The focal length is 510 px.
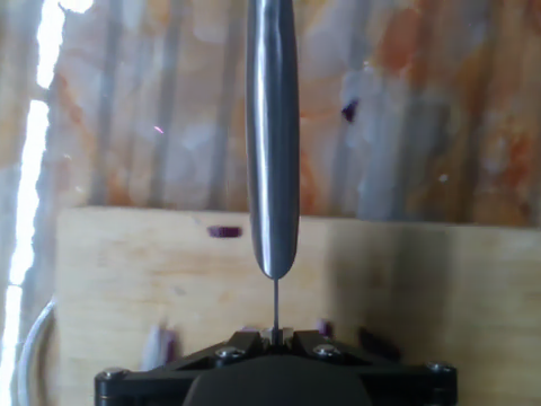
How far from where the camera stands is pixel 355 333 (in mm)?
312

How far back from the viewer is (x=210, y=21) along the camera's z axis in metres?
0.325

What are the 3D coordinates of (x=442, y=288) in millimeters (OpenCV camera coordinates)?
(104, 52, 307)

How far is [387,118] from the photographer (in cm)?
32.1

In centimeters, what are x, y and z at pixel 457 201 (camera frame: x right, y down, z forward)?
(11.9, -0.1, 32.1)

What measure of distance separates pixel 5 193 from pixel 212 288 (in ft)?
0.501

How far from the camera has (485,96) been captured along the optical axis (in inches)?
12.43

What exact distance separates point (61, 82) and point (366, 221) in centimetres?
21.5

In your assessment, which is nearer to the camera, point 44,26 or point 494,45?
point 494,45

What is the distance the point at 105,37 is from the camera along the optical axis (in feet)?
1.087

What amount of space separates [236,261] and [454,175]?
5.83 inches

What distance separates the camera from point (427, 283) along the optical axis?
12.10 inches

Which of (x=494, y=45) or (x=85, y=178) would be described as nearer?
(x=494, y=45)

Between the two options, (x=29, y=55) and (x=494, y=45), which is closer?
(x=494, y=45)

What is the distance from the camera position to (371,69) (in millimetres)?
319

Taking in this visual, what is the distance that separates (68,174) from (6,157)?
0.140 ft

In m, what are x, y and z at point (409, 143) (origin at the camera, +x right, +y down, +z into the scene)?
(0.089, -0.038, 0.321)

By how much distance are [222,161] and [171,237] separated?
5.8cm

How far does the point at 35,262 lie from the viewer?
1.064 feet

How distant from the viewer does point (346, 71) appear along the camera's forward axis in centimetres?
32.1

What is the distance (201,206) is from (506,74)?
0.210 m
